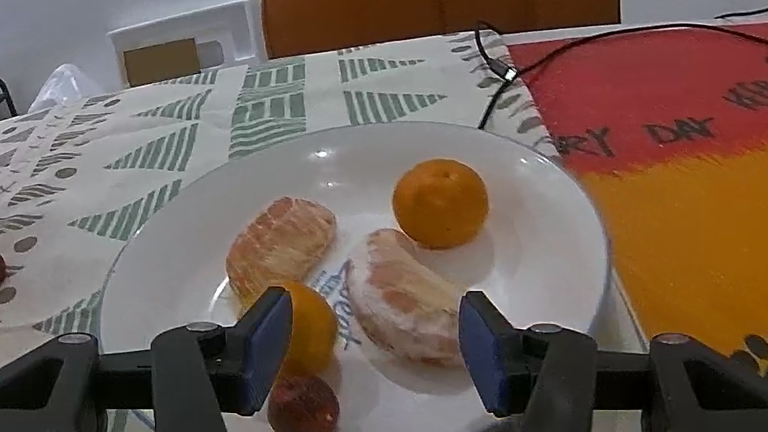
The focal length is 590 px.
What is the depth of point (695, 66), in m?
0.429
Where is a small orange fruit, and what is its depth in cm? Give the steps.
Location: (441, 197)
Endpoints: (396, 217), (486, 189)
Size in pixels = sqrt((486 - 396)^2 + (217 - 189)^2) = 94 px
Actual size: about 4.2 cm
Distance = focal length * actual size / size in pixels = 590 * 4.2 / 94 = 26.4 cm
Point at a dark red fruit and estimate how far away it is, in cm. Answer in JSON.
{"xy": [301, 403], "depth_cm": 18.2}
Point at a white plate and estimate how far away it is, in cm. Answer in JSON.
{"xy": [537, 257], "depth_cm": 23.3}
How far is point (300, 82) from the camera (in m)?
0.489
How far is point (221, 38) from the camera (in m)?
1.727
